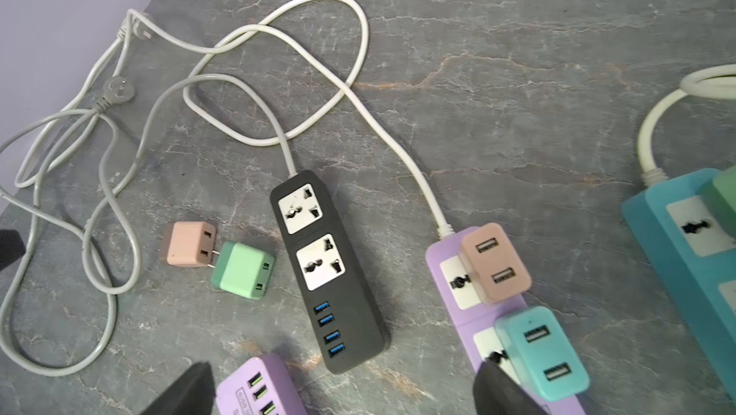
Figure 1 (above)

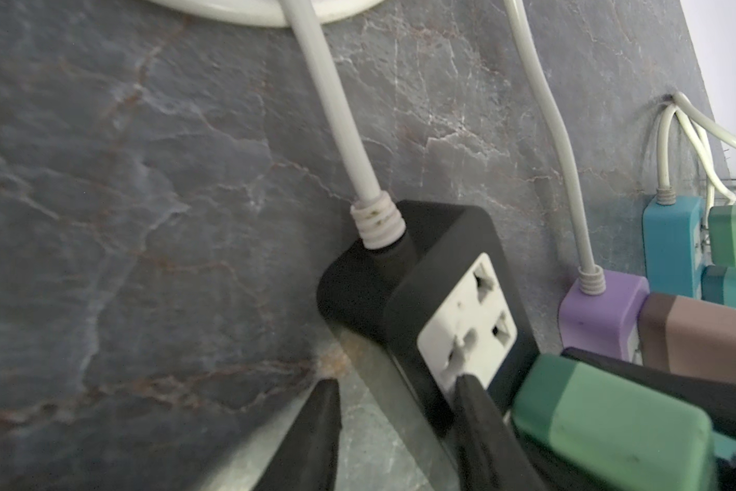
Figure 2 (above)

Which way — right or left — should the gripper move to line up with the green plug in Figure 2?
right
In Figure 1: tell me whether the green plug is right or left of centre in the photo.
left
